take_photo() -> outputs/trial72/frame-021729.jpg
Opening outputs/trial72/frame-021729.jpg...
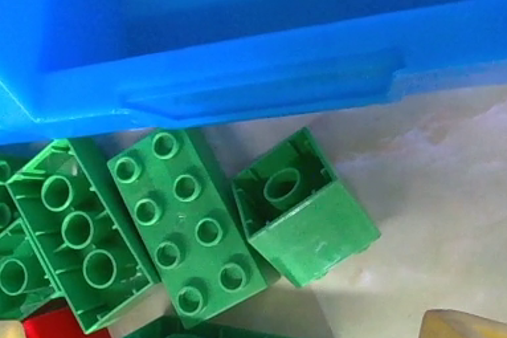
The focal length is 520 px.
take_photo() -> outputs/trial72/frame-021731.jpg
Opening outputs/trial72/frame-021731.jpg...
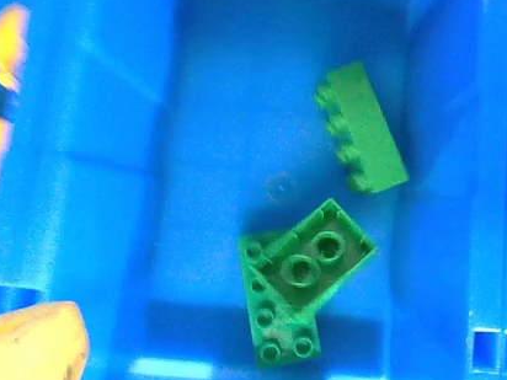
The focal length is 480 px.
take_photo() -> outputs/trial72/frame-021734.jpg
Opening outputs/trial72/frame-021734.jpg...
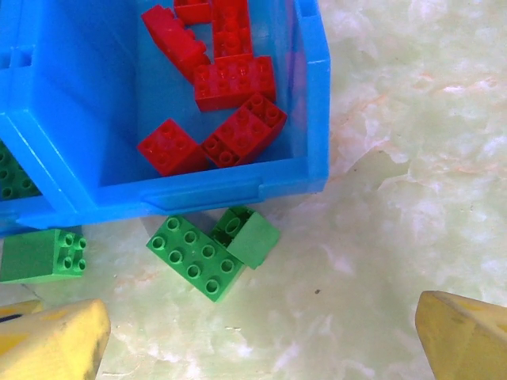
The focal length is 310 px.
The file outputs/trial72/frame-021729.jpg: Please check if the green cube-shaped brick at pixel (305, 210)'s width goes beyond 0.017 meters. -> yes
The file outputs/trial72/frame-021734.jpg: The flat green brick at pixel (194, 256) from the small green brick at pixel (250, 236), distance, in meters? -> 0.041 meters
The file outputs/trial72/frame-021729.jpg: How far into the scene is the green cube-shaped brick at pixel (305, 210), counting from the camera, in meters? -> Estimated at 0.147 meters.
